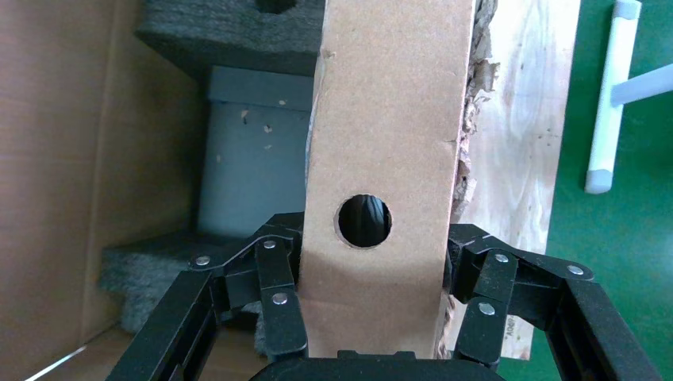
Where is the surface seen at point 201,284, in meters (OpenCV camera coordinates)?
(-0.039, 0.025, 0.097)

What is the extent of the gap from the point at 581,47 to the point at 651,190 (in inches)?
16.92

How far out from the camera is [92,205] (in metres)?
0.309

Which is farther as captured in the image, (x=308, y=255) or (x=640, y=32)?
(x=640, y=32)

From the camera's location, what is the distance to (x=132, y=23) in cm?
32.3

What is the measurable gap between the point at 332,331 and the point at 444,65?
3.85 inches

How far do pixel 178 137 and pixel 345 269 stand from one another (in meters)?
0.363

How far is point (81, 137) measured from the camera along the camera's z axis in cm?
28.7

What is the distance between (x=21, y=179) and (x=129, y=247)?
0.411ft

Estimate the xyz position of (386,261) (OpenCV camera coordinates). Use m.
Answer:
(0.016, 0.023, 0.118)

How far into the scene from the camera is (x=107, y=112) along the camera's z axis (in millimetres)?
310

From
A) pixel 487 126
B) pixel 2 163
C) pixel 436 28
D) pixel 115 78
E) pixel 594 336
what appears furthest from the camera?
pixel 487 126

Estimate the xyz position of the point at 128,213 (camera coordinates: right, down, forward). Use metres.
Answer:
(-0.217, 0.019, 0.355)

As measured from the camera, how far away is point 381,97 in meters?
0.114

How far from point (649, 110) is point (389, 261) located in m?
1.151

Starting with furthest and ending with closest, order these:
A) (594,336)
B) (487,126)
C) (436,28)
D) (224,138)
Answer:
(487,126), (224,138), (436,28), (594,336)

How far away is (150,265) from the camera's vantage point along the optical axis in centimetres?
33.3

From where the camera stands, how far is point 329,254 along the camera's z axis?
0.393ft

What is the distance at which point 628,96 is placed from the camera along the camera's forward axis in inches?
34.19

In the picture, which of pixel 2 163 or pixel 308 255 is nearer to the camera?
pixel 308 255

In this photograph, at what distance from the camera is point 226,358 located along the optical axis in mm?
347

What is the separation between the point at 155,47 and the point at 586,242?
43.21 inches

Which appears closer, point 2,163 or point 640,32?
point 2,163
